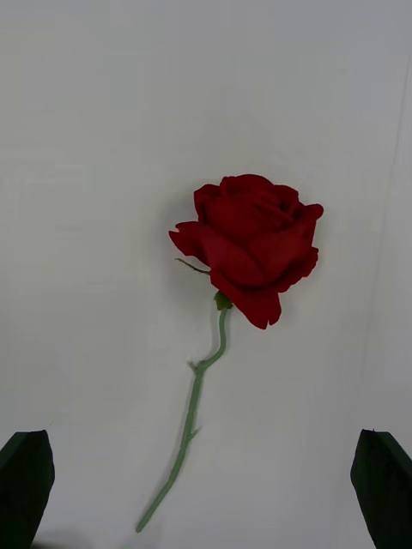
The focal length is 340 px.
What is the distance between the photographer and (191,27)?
0.699 feet

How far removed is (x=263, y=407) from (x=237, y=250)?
14.9 cm

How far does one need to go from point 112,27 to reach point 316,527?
430mm

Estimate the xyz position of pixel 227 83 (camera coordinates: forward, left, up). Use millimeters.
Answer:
(221, -16, 126)

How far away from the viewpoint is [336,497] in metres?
0.298

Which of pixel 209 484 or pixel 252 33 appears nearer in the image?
pixel 252 33

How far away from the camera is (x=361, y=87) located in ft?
0.738

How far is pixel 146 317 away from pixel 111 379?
0.193 feet

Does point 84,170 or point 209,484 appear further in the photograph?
point 209,484

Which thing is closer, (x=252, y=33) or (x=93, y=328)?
(x=252, y=33)

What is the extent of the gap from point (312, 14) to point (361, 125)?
0.255 feet

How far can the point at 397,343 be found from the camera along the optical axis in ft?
0.876

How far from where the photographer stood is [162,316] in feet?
0.832

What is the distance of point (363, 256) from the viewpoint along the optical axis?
0.250 metres

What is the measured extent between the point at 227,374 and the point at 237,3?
25.7 cm

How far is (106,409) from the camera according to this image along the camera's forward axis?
269 mm

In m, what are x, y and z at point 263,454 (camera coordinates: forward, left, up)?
(0.284, -0.050, -0.153)

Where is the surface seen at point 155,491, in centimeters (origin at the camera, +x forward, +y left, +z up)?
(28.8, 4.2, -18.8)

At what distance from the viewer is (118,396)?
26.6 centimetres

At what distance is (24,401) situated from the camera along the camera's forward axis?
264mm

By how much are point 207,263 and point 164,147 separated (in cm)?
8.5
